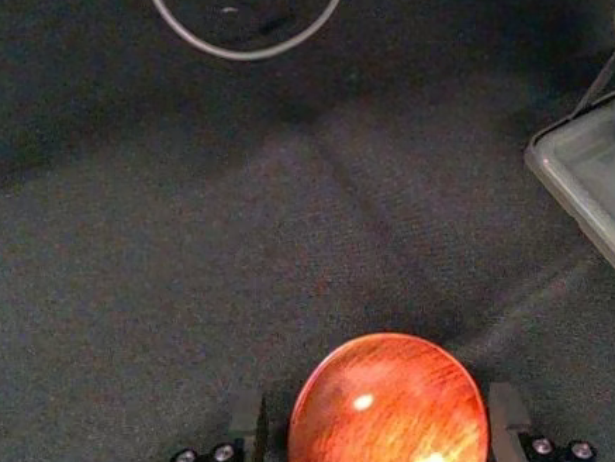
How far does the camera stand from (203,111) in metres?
0.25

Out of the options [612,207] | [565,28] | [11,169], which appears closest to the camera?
[612,207]

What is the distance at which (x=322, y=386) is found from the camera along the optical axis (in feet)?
0.61

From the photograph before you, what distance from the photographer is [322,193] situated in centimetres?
23.7

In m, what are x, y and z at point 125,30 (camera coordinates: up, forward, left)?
(0.099, 0.273, 0.090)

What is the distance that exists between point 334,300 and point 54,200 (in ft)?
0.41

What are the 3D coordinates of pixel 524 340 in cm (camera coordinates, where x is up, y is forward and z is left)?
(-4.2, 21.2, -8.4)

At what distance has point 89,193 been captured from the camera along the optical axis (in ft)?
0.79

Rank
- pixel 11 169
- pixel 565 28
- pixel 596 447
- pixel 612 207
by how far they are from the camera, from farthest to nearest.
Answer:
pixel 565 28 → pixel 11 169 → pixel 612 207 → pixel 596 447

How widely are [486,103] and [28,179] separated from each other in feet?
0.68

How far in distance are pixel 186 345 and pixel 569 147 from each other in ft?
0.58

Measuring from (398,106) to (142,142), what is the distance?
11.7 centimetres

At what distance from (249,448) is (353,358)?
0.177 feet

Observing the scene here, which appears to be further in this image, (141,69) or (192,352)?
(141,69)

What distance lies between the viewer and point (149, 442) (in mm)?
201

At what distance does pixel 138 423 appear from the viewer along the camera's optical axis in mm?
204

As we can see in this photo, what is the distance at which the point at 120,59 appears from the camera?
10.49 inches

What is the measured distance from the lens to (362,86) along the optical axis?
0.26m

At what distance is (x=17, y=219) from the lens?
235mm

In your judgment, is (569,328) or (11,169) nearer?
(569,328)

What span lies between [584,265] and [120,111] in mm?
213

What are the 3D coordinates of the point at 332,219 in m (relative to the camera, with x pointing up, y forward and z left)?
(0.005, 0.233, -0.011)
